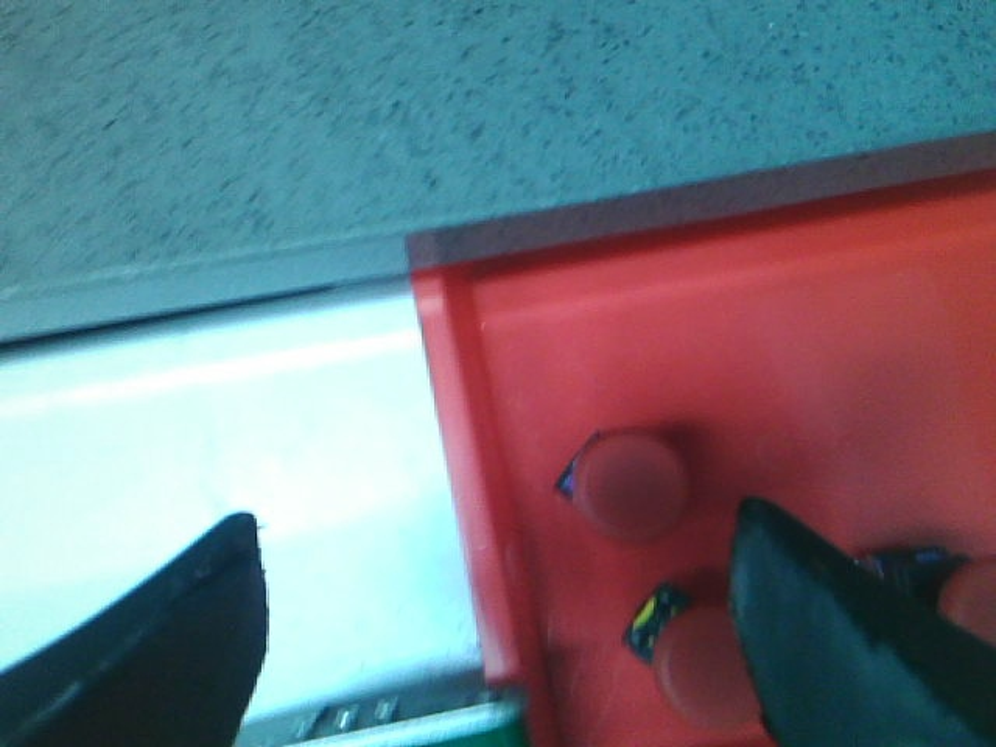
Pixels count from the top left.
[request] I need to line up with the red cap at (x=631, y=481). How far sideways? Report lengths in cm. Return JSON. Use signs: + is left.
[reply] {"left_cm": -4.0}
[request] so is the red tray at (x=806, y=346) left of the tool tip or what
Return JSON.
[reply] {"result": false}
[request] What distance separates the red cap at (x=631, y=481) from the camera? Report lengths in cm. Return JSON.
[reply] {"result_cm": 24.4}
[request] tcp to the red tray at (x=806, y=346) along the approach axis, how far
Report lengths in cm. Return JSON.
[reply] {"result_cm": 21.0}
